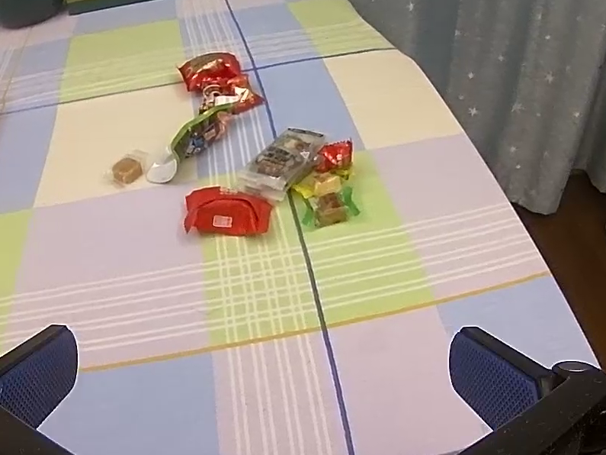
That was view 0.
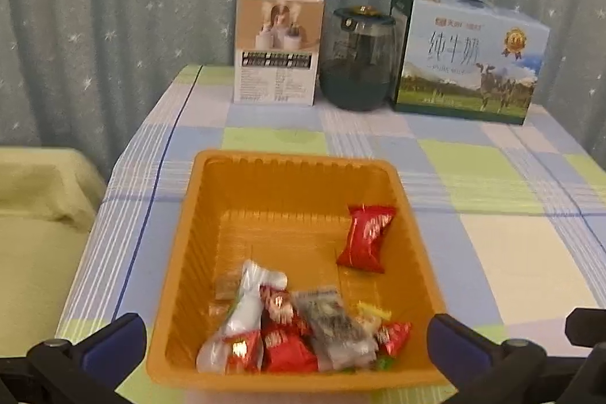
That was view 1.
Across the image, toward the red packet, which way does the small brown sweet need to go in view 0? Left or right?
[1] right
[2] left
1
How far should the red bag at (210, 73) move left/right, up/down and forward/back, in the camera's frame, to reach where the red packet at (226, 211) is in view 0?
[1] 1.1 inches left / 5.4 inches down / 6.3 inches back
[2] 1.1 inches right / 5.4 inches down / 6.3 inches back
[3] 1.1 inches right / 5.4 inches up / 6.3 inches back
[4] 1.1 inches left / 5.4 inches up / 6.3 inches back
2
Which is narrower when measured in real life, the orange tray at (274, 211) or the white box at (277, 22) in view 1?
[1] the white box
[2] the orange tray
1
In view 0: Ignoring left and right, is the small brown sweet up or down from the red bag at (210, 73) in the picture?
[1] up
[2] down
2
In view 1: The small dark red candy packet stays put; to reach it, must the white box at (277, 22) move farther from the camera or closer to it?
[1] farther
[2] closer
2
